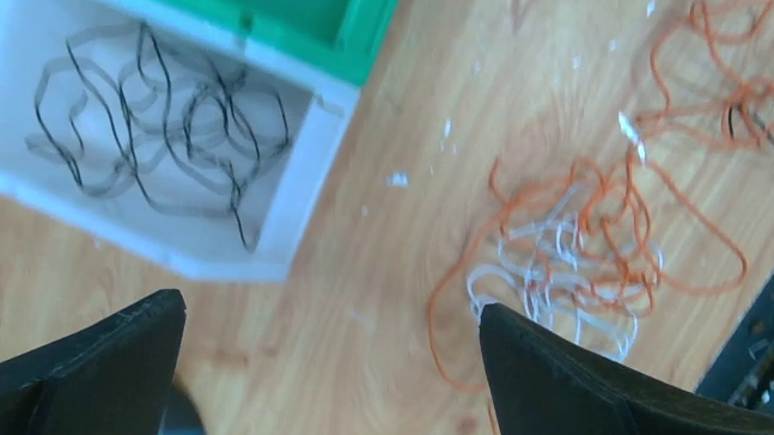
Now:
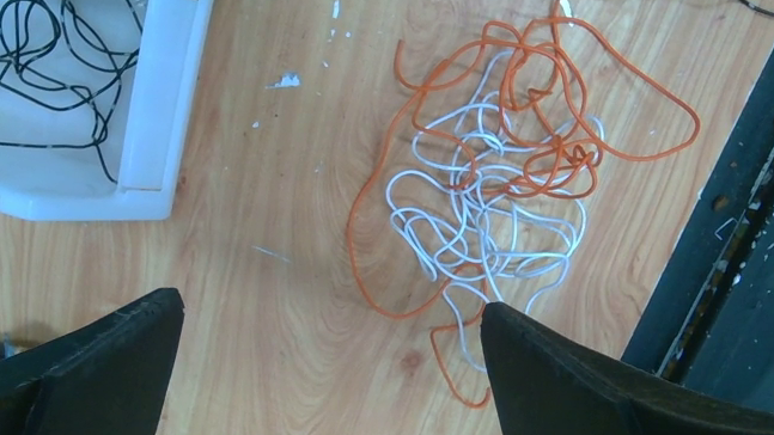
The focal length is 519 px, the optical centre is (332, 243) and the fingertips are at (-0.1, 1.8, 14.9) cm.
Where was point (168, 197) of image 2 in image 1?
[288, 263]
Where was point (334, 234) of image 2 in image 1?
[416, 309]
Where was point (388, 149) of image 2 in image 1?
[476, 248]
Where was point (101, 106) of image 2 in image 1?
[239, 181]
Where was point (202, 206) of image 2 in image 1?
[308, 270]
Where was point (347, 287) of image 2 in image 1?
[420, 355]
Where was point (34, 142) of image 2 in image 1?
[187, 205]
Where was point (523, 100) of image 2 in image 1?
[596, 223]
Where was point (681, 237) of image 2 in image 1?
[720, 351]
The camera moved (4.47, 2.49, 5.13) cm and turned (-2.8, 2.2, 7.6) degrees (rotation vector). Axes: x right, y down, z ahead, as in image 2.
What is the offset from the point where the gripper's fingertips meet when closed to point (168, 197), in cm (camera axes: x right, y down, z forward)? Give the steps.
Match in image 1: (288, 263)
Lens distortion: small
Without the rotation = (288, 263) rotated by (2.8, -2.2, -7.6) degrees = (269, 245)
Parallax in x = 269 − 168 = 101 px
Pixels from centre = 269 − 332 = -63 px
Depth = (focal length × move right − pixels from centre × move ahead) / parallax = (519 × 4.47 − (-63) × 5.13) / 101 = (2319.93 − (-323.19)) / 101 = 2643.12 / 101 = 26.2 cm
Right of the camera = (x − centre x) × depth / focal length = (168 − 332) × 26.2 / 519 = -8.3 cm
Down from the camera = (y − centre y) × depth / focal length = (197 − 243) × 26.2 / 519 = -2.3 cm
From the fingertips = (right, down, depth) − fingertips = (-8.3, -2.3, 26.2) − (-0.1, 1.8, 14.9) = (-8.2, -4.1, 11.3) cm
If I closed now, would that point be between the fingertips? no
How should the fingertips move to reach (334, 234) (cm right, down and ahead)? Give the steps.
Match in image 1: (416, 309)
Lens distortion: small
Without the rotation = (416, 309) rotated by (2.8, -2.2, -7.6) degrees = (402, 273)
Parallax in x = 402 − 334 = 68 px
Pixels from centre = 402 − 332 = 70 px
Depth = (focal length × move right − pixels from centre × move ahead) / parallax = (519 × 4.47 − 70 × 5.13) / 68 = (2319.93 − 359.1) / 68 = 1960.83 / 68 = 28.8 cm
Right of the camera = (x − centre x) × depth / focal length = (334 − 332) × 28.8 / 519 = 0.1 cm
Down from the camera = (y − centre y) × depth / focal length = (234 − 243) × 28.8 / 519 = -0.5 cm
From the fingertips = (right, down, depth) − fingertips = (0.1, -0.5, 28.8) − (-0.1, 1.8, 14.9) = (0.2, -2.3, 13.9) cm
If I closed now, would that point be between the fingertips? no
